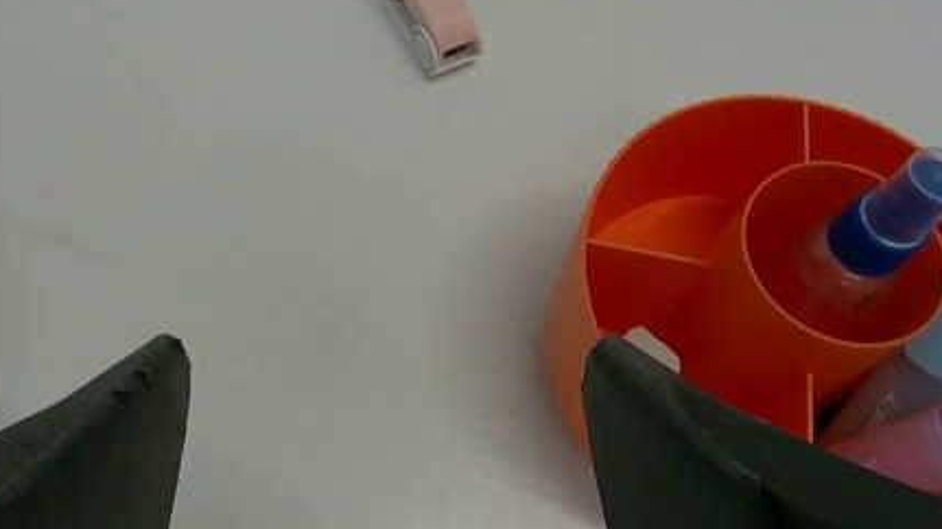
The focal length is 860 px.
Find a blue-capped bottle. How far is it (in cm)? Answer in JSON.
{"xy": [855, 254], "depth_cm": 24.8}
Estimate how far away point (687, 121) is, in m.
0.312
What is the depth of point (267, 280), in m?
0.373
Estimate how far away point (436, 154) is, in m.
0.405
